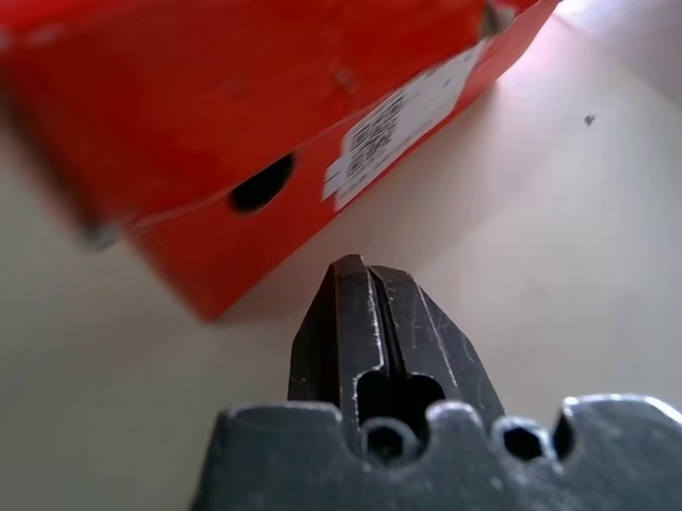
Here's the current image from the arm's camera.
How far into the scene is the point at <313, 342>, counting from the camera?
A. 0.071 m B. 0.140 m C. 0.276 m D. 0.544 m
A. 0.071 m
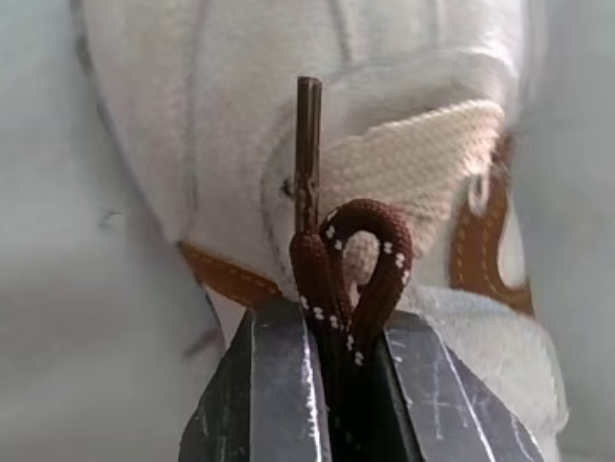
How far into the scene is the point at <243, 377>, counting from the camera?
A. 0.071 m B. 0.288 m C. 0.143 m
A. 0.071 m
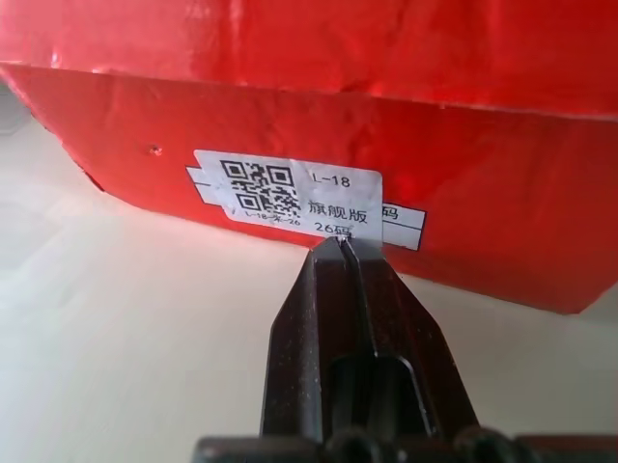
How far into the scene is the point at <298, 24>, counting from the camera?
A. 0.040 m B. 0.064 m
B. 0.064 m
